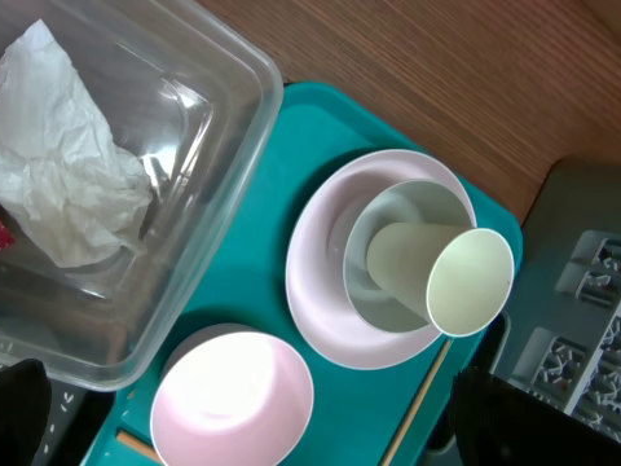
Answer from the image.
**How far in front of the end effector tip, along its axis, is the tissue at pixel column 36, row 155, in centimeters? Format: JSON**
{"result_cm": 16.3}

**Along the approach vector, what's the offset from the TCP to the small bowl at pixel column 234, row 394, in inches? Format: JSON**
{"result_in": 6.9}

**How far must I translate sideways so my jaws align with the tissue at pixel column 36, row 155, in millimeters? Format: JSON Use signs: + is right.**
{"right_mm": -123}

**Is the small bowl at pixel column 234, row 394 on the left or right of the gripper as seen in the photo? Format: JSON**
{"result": "left"}

